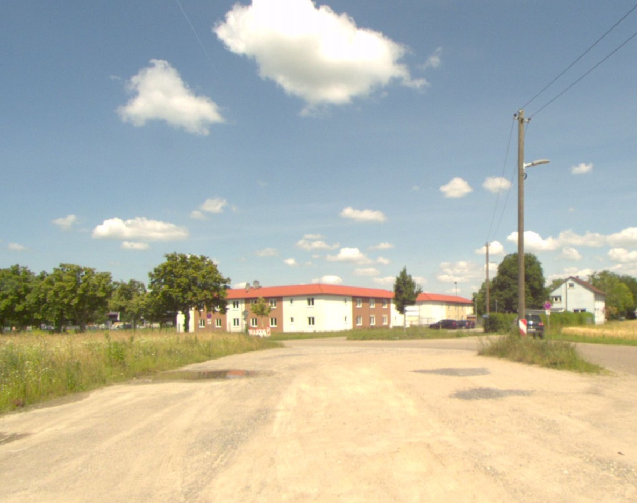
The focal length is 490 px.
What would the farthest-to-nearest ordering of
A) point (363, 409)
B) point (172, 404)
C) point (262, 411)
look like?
point (172, 404), point (262, 411), point (363, 409)

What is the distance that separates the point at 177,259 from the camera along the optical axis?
58639 mm

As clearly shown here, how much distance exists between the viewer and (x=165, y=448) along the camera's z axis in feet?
22.2

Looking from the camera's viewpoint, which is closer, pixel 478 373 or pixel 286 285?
pixel 478 373

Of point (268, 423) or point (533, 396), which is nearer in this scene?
point (268, 423)

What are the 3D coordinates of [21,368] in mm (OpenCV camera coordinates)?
(-6657, 2769, 12246)

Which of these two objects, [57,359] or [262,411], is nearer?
[262,411]

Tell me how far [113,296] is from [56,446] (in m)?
74.3

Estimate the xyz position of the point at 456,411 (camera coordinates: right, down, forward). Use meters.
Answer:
(2.35, 2.69, 7.73)

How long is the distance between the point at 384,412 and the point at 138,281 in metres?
62.8

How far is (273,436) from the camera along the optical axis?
6.97 metres

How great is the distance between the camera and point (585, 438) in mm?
5620

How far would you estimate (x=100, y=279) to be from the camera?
261 ft

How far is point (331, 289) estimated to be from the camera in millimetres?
73556

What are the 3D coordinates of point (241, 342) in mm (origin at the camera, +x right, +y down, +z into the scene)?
(-4696, 5814, 31819)

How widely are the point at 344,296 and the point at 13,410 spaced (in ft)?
212

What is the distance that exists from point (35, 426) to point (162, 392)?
3954 millimetres

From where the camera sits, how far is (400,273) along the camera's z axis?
45431mm

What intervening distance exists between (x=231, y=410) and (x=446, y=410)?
4.18 m

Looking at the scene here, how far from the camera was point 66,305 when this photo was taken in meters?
80.5

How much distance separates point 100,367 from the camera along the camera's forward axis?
48.5 ft

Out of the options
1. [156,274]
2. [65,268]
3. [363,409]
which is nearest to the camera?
[363,409]

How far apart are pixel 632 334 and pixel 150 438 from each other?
907 inches
